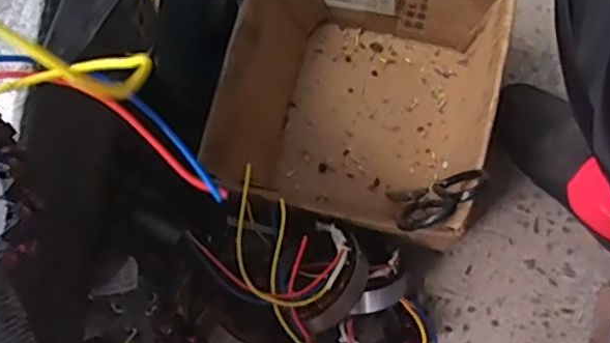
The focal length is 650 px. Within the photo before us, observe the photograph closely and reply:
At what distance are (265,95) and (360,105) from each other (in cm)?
12.7

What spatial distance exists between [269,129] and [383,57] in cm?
18.1

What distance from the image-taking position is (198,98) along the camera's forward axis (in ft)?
2.183

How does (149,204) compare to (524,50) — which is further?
(524,50)

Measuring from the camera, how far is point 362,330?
2.500 ft

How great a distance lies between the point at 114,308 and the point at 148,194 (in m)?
0.129

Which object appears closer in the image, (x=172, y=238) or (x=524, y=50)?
(x=172, y=238)

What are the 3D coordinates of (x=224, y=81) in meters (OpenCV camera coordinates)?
(-0.086, -0.097, 0.706)

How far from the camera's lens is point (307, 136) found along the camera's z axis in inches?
32.41

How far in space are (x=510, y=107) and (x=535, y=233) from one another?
0.161 metres

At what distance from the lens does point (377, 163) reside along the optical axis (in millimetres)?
812

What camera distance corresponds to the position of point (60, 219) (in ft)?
2.360

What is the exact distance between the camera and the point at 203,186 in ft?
0.979

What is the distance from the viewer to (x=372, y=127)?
2.697 feet

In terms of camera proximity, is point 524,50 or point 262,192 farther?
point 524,50

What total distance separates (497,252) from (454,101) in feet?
0.656

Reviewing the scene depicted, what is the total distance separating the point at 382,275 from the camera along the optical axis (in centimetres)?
66.9

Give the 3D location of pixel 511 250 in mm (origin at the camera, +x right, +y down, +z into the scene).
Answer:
(256, 98, 788)

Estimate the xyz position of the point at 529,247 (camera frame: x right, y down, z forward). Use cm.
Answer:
(27.9, 9.4, 78.8)

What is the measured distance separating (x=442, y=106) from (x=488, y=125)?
159mm

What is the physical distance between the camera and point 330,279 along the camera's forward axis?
612 mm
